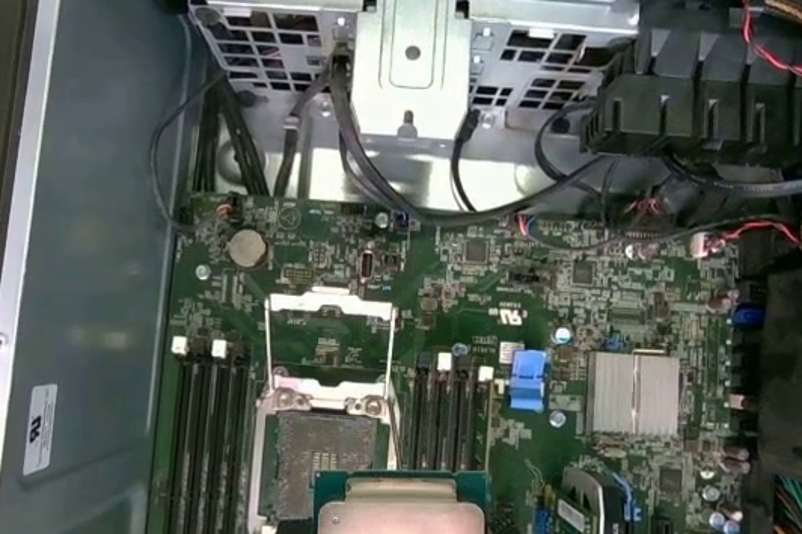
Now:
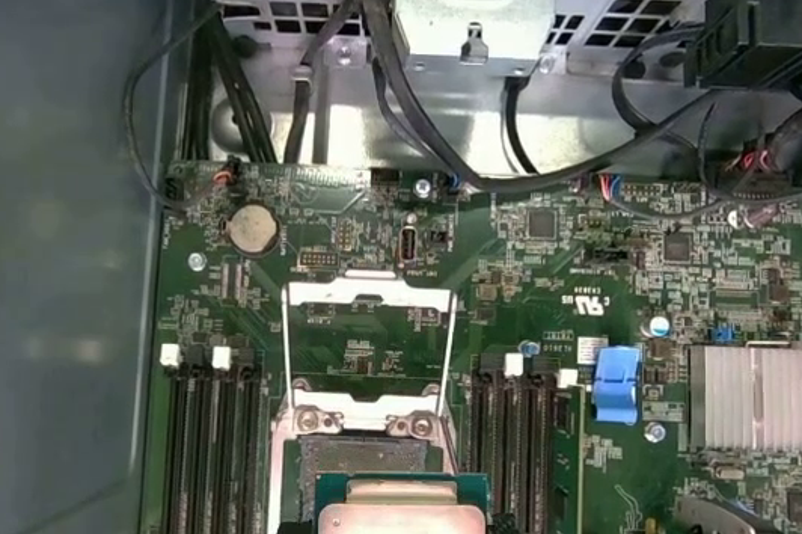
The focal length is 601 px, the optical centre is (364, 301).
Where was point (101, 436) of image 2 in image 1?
[126, 405]
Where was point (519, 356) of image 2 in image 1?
[449, 355]
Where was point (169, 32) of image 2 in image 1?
[186, 91]
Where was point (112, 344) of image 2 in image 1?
[135, 335]
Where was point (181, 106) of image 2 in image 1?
[193, 146]
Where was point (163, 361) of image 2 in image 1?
[174, 350]
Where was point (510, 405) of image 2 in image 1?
[443, 393]
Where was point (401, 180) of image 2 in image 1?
[365, 212]
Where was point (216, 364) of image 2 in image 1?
[215, 353]
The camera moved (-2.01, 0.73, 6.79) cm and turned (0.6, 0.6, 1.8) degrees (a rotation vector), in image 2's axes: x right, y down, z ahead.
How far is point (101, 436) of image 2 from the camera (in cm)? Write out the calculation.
In image 1: (126, 405)
Lens distortion: small
With the camera's turn undone = (126, 405) rotated by (-0.6, -0.6, -1.8) degrees = (122, 420)
Disparity in x = 122 - 101 = 21 px
Pixels from centre = 122 - 364 = -242 px
Depth = (focal length * move right - pixels from centre * move ahead) / disparity = (601 * (-2.01) - (-242) * 6.79) / 21 = (-1208.01 - (-1643.18)) / 21 = 435.17 / 21 = 20.7 cm
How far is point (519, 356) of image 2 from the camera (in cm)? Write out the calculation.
In image 1: (449, 355)
Lens distortion: small
With the camera's turn undone = (449, 355) rotated by (-0.6, -0.6, -1.8) degrees = (444, 359)
Disparity in x = 444 - 519 = -75 px
Pixels from centre = 444 - 364 = 80 px
Depth = (focal length * move right - pixels from centre * move ahead) / disparity = (601 * (-2.01) - 80 * 6.79) / (-75) = (-1208.01 - 543.2) / (-75) = -1751.21 / (-75) = 23.3 cm
